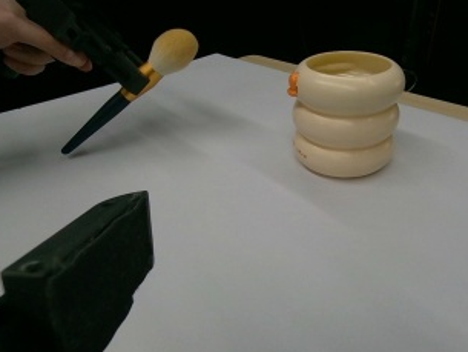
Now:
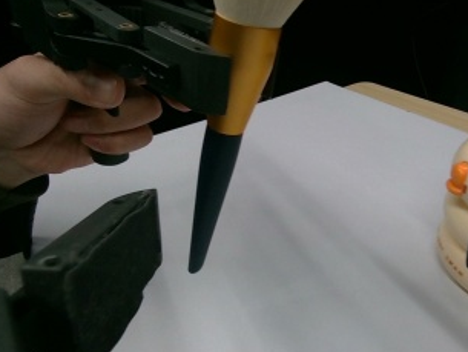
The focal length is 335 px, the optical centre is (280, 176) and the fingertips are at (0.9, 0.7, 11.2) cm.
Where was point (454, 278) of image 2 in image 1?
[303, 163]
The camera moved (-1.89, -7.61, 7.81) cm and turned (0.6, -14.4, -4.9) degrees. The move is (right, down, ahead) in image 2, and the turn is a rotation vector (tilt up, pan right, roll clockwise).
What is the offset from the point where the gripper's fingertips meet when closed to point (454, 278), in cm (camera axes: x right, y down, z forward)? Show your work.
Match in image 1: (303, 163)
Lens distortion: small
Corrected for the turn = (303, 163) rotated by (-0.6, 14.4, 4.9) degrees = (392, 172)
Parallax in y = 172 - 278 = -106 px
Pixels from centre = 172 - 176 = -4 px
Depth = (focal length * move down - pixels from centre * move ahead) / parallax = (335 * (-7.61) - (-4) * 7.81) / (-106) = (-2549.35 - (-31.24)) / (-106) = -2518.11 / (-106) = 23.8 cm
Right of the camera = (x - centre x) * depth / focal length = (454 - 280) * 23.8 / 335 = 12.4 cm
Down from the camera = (y - centre y) * depth / focal length = (278 - 176) * 23.8 / 335 = 7.2 cm
Offset = (right, down, depth) - fingertips = (12.4, 7.2, 23.8) - (0.9, 0.7, 11.2) = (11.5, 6.5, 12.6) cm
Between the fingers? no
